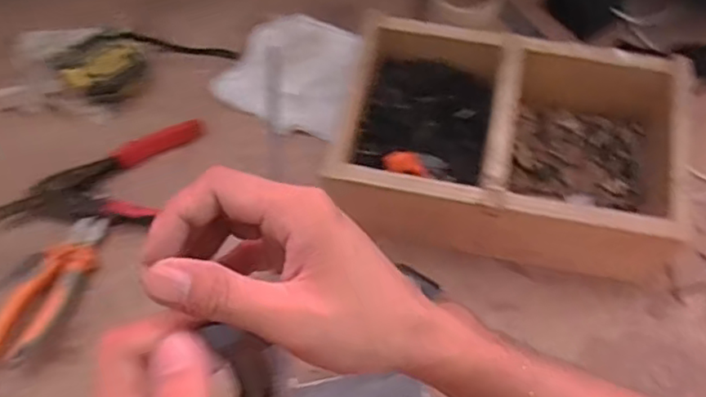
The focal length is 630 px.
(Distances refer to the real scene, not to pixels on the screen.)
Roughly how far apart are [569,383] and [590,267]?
38.5 centimetres

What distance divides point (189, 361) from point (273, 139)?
1.684ft

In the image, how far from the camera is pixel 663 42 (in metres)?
0.76

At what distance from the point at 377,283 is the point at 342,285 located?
0.02m

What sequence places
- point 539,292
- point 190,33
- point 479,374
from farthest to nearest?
1. point 190,33
2. point 539,292
3. point 479,374

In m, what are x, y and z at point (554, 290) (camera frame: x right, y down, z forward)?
(0.215, 0.098, 0.650)

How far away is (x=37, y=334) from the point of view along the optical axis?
61.8cm

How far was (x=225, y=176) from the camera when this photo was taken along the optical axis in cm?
27.7

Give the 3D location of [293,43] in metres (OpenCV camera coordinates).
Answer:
(-0.071, -0.188, 0.775)

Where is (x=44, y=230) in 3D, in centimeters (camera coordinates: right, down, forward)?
(-33.4, 3.6, 69.8)

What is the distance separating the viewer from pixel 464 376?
0.29 m

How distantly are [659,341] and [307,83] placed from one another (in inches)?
19.10

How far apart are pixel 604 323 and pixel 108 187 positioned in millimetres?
557

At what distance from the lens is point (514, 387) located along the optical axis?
29.0 cm

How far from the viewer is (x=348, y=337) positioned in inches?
10.56

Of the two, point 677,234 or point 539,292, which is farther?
point 539,292

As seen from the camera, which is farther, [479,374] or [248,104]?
[248,104]

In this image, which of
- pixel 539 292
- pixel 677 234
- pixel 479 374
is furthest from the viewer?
pixel 539 292

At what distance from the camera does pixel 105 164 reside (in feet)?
2.34

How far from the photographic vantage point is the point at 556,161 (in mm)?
684

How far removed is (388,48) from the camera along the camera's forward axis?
0.69 meters

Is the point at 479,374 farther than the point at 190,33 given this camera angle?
No

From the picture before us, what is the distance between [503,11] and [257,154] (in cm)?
38.4
